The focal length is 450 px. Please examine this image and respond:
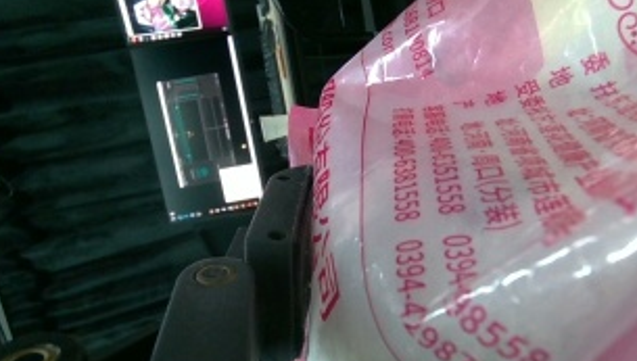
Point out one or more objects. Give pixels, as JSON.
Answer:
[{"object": "bag", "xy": [550, 226]}]

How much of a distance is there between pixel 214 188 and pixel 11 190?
1.249 meters

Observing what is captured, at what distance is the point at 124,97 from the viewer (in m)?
2.782

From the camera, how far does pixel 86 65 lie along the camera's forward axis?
9.005 feet

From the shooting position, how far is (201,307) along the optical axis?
2.74 inches

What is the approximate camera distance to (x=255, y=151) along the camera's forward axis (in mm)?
2707

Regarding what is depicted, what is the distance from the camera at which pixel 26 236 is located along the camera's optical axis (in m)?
2.934

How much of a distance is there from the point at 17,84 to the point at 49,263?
3.659 ft

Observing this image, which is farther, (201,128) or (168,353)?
(201,128)

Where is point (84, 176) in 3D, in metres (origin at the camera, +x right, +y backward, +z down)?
(-1.436, -2.885, -0.022)

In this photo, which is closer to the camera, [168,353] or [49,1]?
[168,353]

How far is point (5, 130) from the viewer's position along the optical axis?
2.804 meters

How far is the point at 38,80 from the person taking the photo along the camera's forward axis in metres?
2.759

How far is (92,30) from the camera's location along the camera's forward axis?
8.908 ft

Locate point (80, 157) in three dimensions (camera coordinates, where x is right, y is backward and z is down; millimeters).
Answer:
(-1445, -2860, -136)

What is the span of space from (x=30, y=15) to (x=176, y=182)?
122.2cm

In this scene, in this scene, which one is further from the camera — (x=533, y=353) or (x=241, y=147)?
(x=241, y=147)

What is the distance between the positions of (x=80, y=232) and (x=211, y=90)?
1.276m
